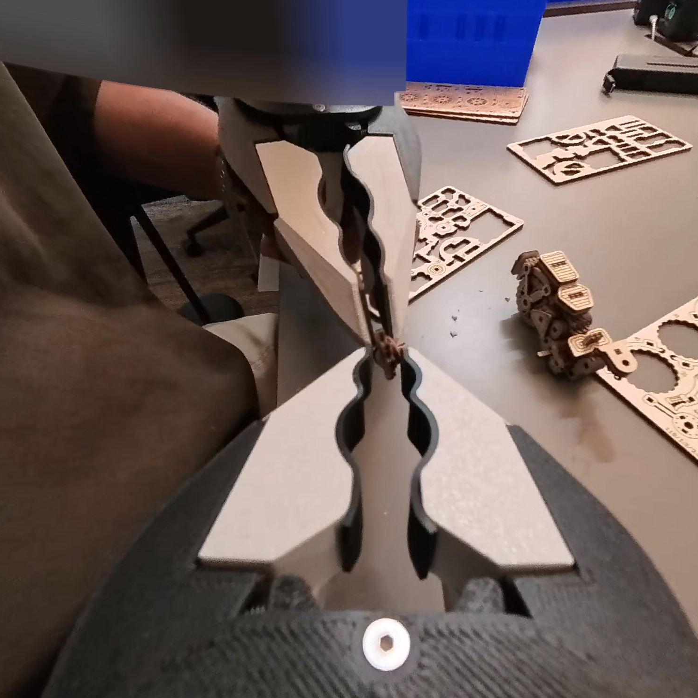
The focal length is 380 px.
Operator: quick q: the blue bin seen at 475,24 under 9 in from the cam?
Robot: No
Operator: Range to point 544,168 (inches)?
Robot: 14.9 in
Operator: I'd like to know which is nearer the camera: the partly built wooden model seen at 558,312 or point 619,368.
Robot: Point 619,368
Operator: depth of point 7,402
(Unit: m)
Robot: 0.182 m
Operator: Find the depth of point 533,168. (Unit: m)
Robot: 0.383 m
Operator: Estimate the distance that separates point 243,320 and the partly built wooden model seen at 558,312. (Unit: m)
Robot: 0.318 m
